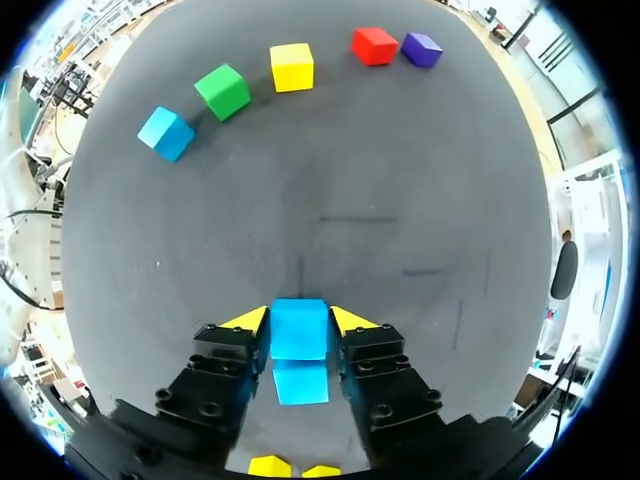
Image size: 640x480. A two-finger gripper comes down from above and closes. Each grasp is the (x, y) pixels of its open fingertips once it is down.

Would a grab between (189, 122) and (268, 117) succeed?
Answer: No

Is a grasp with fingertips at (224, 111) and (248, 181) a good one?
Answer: No

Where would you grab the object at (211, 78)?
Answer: [[198, 117], [252, 80]]

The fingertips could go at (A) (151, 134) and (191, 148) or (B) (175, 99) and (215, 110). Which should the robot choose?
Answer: A

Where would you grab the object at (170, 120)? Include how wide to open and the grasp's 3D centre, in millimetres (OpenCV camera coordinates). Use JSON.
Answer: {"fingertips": [[166, 106], [180, 178]], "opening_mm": 85, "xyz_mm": [-109, -77, 133]}

